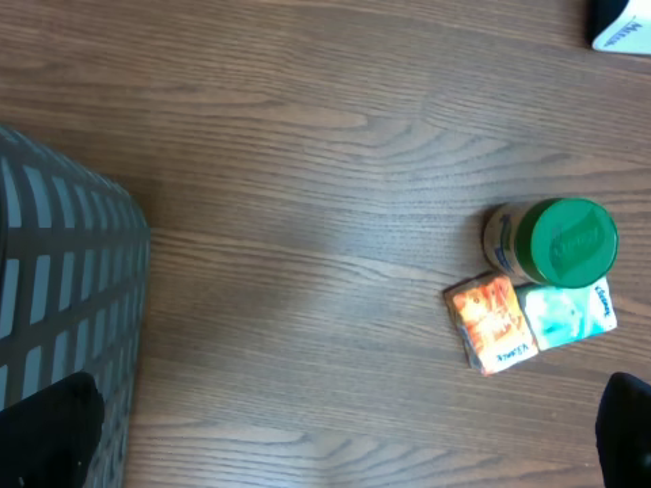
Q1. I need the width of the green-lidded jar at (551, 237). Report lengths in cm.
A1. Approximately 5.9 cm.

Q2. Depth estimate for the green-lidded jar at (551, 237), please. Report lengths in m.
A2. Approximately 0.309 m.

